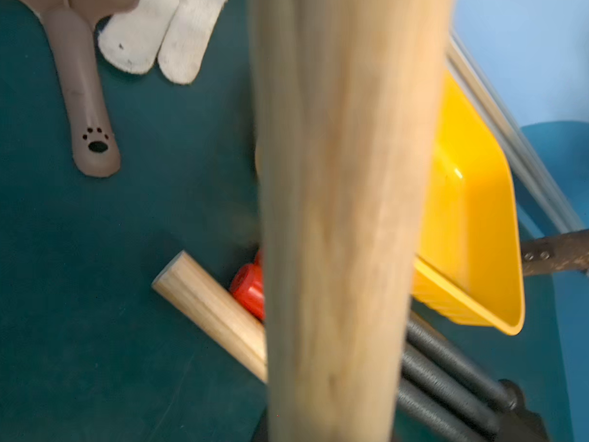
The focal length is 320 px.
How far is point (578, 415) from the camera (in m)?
0.605
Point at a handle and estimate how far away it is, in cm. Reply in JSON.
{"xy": [95, 152], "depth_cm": 17.4}
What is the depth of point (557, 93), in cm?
43.6
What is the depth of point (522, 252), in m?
0.489
